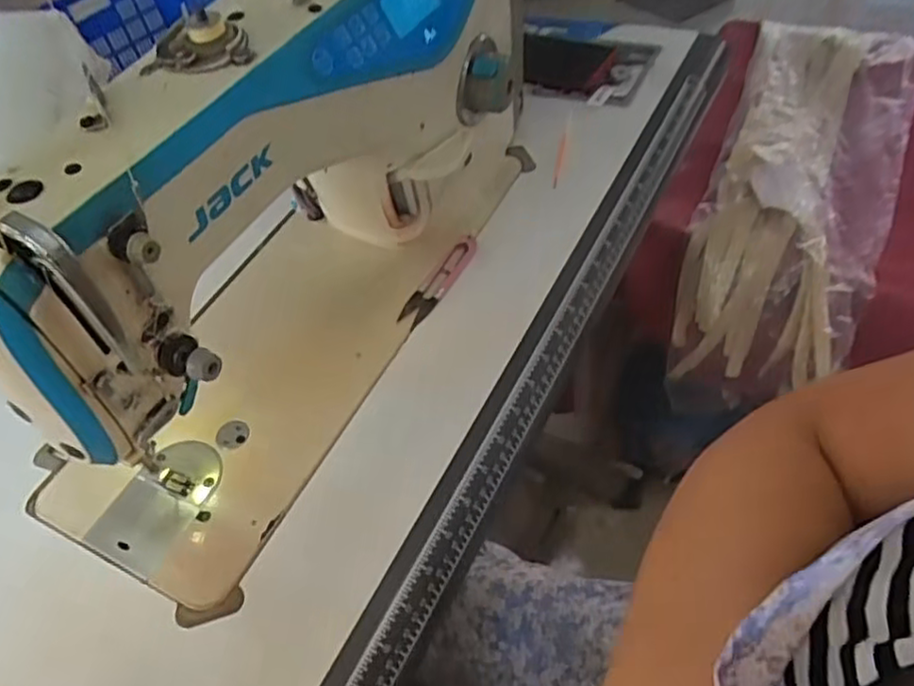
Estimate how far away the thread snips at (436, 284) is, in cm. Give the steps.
Edges: (472, 237), (398, 323)
Physical size: about 9.2 cm
Size in the image = sqrt((472 - 398)^2 + (323 - 237)^2) = 113 px
Focal length: about 700 px
Distance from the camera = focal length * physical size / size in the image = 700 * 9.2 / 113 = 57.0 cm
